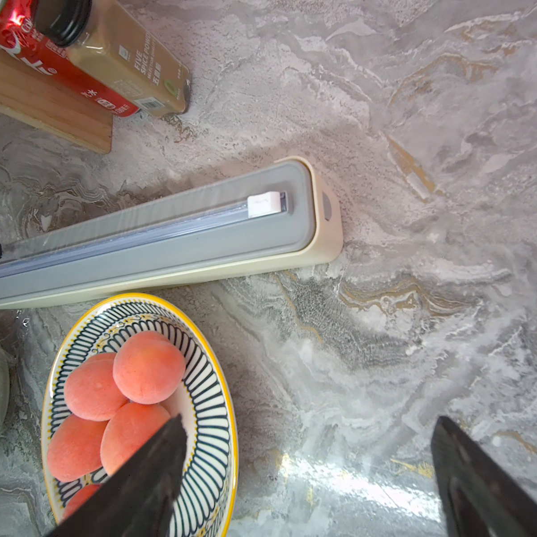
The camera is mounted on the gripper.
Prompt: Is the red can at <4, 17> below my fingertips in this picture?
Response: no

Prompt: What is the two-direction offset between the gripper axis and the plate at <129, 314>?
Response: left by 153 mm; down by 65 mm

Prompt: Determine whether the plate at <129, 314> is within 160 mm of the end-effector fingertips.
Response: no

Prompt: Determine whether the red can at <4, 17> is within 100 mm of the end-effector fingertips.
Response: no

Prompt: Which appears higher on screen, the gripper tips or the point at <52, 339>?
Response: the point at <52, 339>

